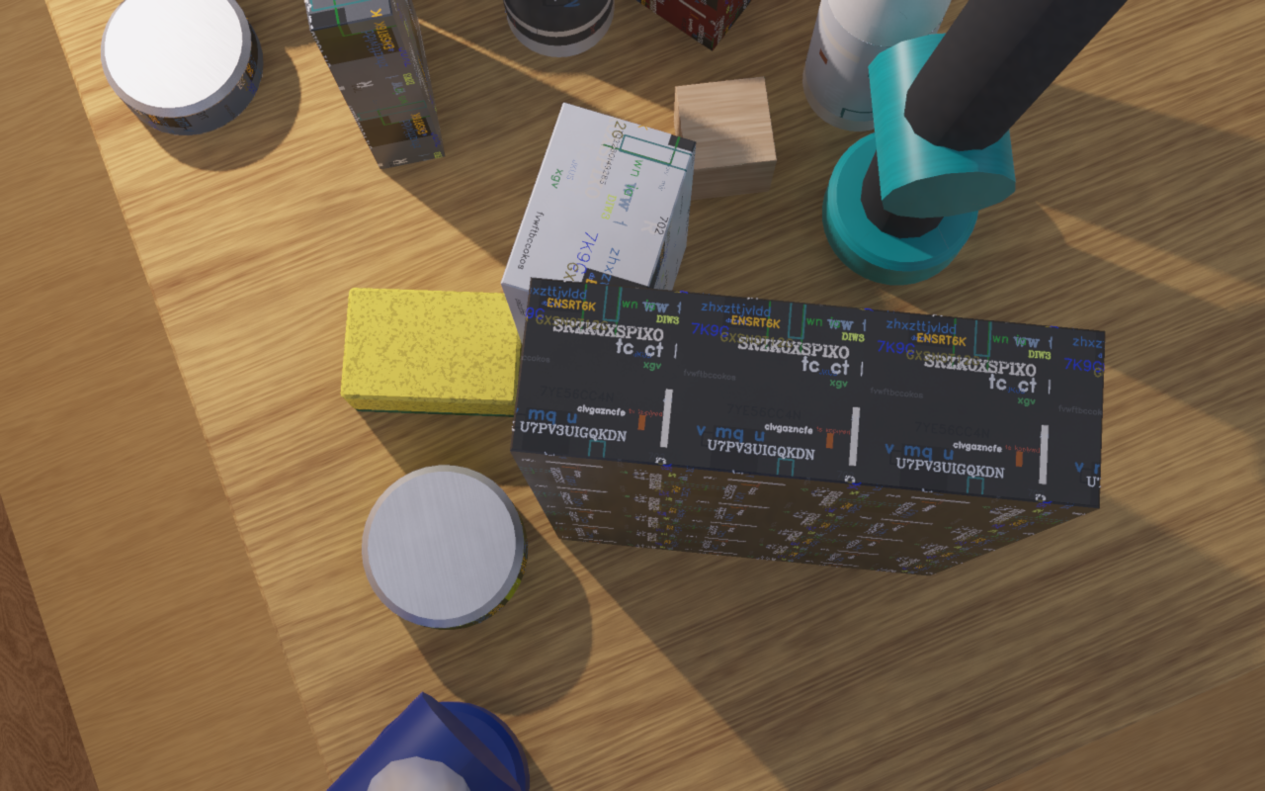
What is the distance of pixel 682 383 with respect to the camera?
489 mm

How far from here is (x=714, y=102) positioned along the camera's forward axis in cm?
76.9

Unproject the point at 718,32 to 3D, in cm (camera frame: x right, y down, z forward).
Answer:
(5.0, -20.9, 81.1)

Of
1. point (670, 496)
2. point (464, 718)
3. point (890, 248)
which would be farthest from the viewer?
point (890, 248)

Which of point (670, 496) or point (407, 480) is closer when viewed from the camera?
point (670, 496)

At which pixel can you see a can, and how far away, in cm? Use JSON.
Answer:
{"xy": [445, 548], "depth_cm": 73.4}

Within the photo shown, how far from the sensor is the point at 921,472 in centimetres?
48.2

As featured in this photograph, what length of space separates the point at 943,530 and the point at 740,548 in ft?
0.537

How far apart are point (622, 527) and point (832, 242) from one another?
219mm

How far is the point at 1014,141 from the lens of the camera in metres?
0.815

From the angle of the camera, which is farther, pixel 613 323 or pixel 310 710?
pixel 310 710

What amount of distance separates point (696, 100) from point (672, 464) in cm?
34.1

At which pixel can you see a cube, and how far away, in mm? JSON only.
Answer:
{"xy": [727, 135], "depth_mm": 765}

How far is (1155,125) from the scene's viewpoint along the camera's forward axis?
2.677 ft

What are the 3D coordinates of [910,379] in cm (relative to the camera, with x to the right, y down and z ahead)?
(9.6, -0.6, 48.8)

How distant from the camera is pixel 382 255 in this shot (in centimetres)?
80.4

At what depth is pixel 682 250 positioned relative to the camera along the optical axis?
30.78 inches

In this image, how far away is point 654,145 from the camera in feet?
2.125

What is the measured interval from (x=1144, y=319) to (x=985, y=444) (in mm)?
356
